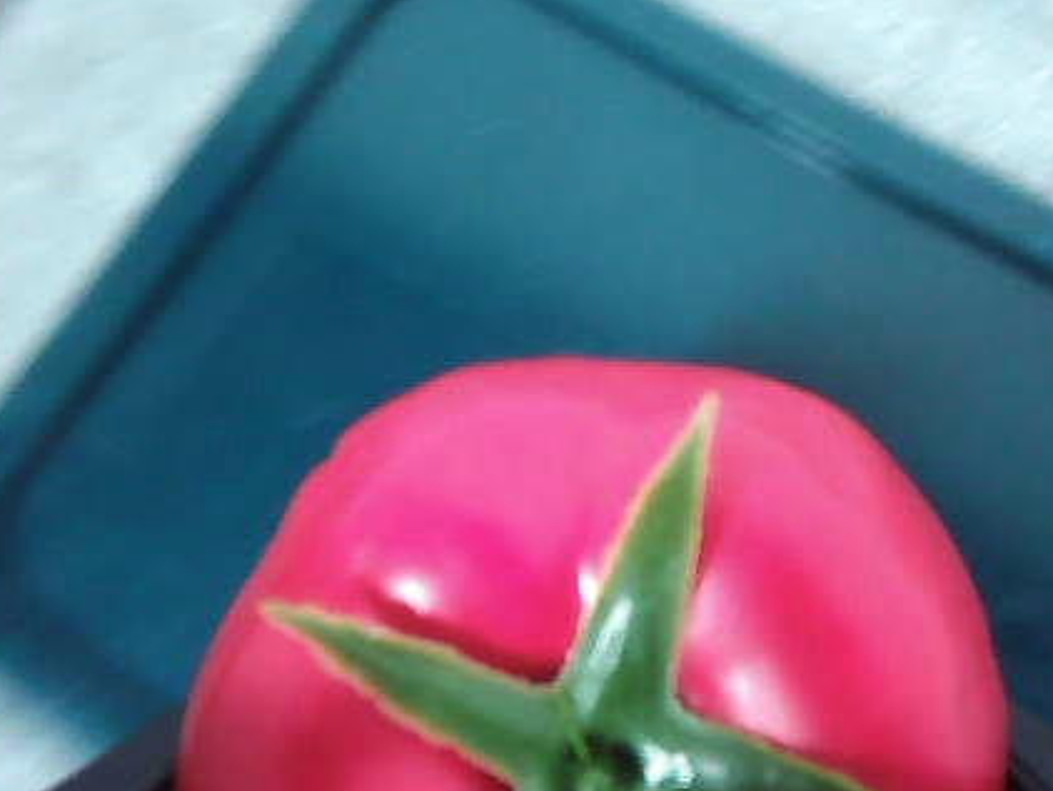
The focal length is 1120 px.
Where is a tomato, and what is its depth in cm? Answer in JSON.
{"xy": [600, 719], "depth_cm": 8.8}
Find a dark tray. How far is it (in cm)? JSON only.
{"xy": [495, 158], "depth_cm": 19.7}
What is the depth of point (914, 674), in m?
0.093
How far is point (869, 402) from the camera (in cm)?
18.0
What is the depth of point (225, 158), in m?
0.202
